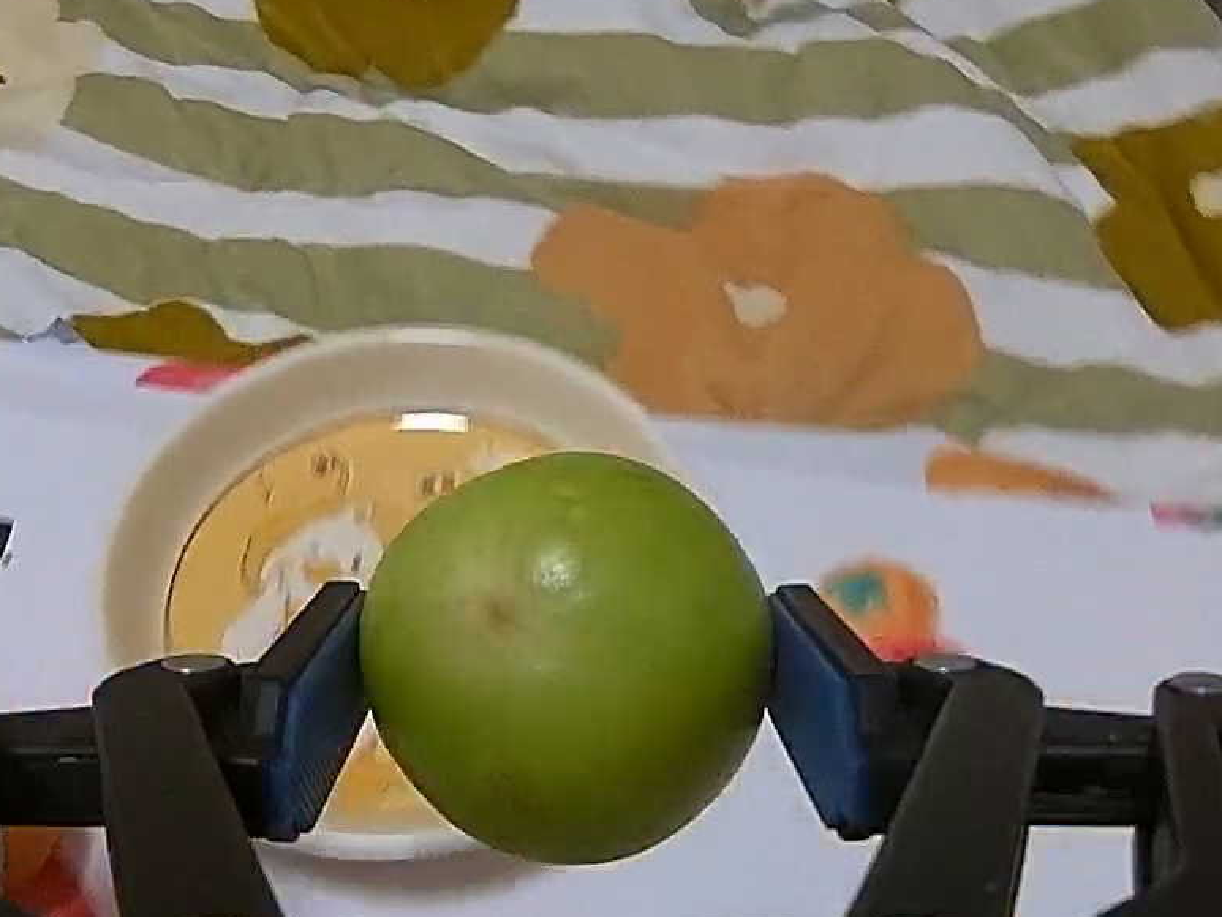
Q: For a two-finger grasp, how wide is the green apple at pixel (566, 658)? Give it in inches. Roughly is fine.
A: 2 in
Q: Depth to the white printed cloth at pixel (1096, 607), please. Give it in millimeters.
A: 378 mm
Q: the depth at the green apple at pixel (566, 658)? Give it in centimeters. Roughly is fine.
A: 11 cm
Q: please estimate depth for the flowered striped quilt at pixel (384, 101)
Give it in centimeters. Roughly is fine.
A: 92 cm
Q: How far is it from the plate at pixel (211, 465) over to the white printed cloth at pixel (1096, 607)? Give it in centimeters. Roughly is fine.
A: 32 cm
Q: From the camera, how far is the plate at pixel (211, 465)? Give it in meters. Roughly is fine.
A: 0.41 m
